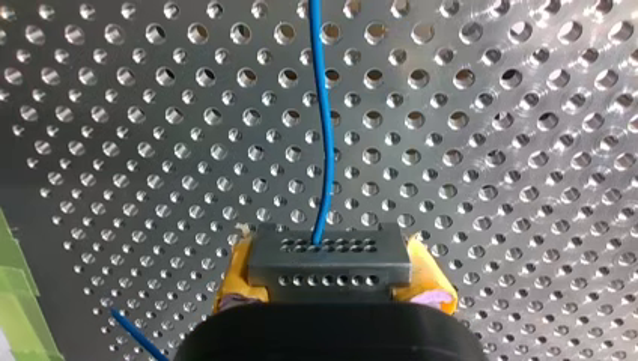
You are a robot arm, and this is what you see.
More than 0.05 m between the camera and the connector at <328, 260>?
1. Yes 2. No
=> 1
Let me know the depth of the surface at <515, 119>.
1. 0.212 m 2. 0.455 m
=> 1
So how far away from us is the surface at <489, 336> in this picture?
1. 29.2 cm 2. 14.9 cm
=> 1
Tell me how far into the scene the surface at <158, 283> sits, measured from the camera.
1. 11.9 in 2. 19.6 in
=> 1
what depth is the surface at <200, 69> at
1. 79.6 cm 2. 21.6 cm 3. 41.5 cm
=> 2
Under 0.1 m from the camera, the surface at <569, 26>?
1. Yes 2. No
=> 2
